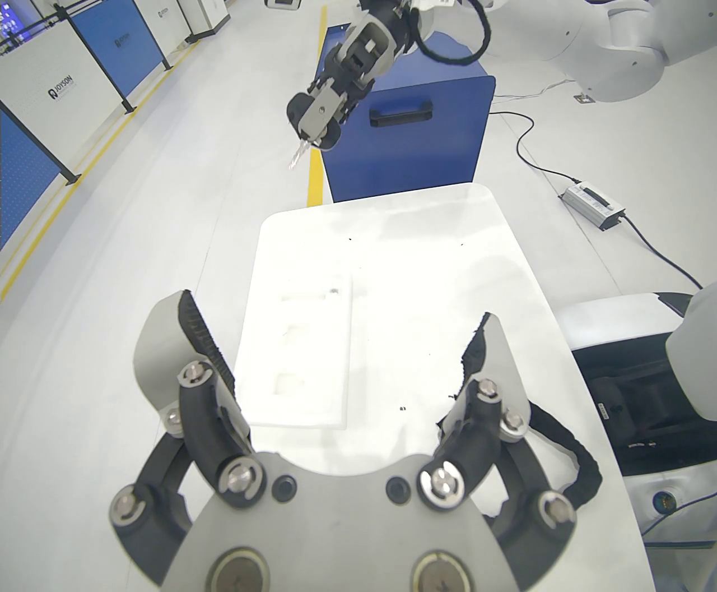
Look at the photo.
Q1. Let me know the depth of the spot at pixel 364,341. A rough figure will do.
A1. Roughly 51 cm from the viewpoint.

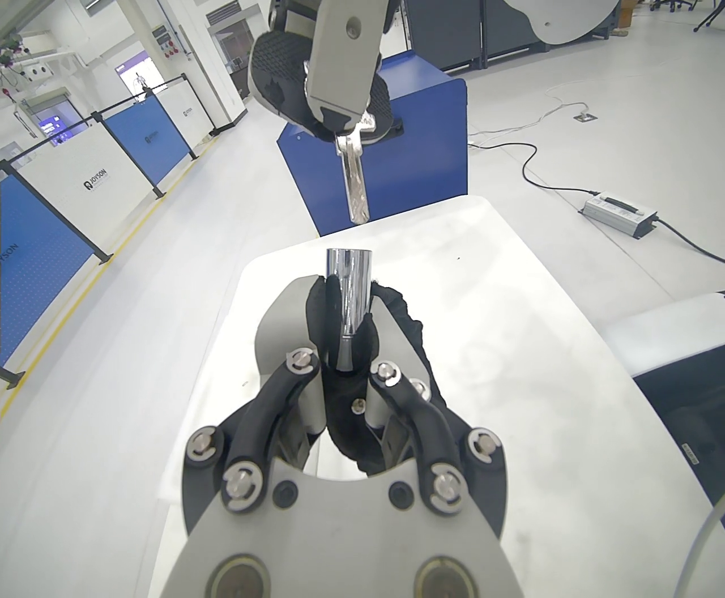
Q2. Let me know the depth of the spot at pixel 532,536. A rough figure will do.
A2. Roughly 23 cm from the viewpoint.

